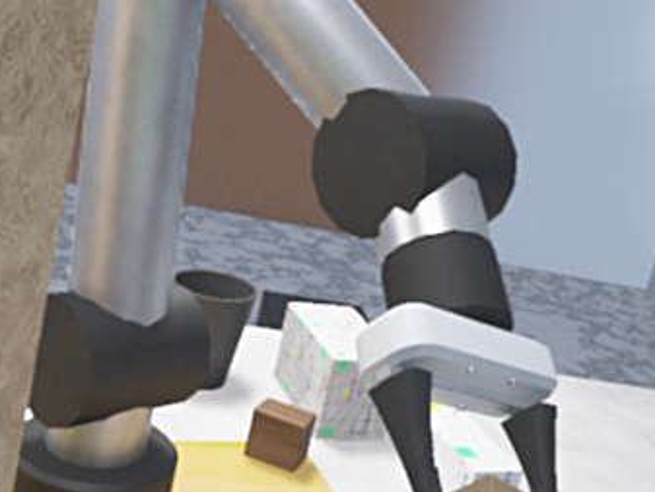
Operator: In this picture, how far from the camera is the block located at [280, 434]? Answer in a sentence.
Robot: The range from the camera to the block located at [280, 434] is 79 cm.
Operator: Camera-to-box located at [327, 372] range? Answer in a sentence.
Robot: Relative to the camera, the box located at [327, 372] sits at a depth of 85 cm.
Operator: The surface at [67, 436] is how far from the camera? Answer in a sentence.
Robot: The estimated depth of the surface at [67, 436] from the camera is 67 cm.
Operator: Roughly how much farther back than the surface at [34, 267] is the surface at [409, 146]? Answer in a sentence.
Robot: The surface at [409, 146] sits deeper in the scene than the surface at [34, 267], by 13 cm.
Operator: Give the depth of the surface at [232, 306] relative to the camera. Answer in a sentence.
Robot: The distance between the lens and the surface at [232, 306] is 88 cm.
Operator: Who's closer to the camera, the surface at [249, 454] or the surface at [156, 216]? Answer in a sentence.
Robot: Looking at the surface at [249, 454] and the surface at [156, 216], the camera sits closer to the surface at [156, 216].
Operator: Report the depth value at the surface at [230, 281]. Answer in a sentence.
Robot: The camera sees the surface at [230, 281] at a depth of 94 cm.
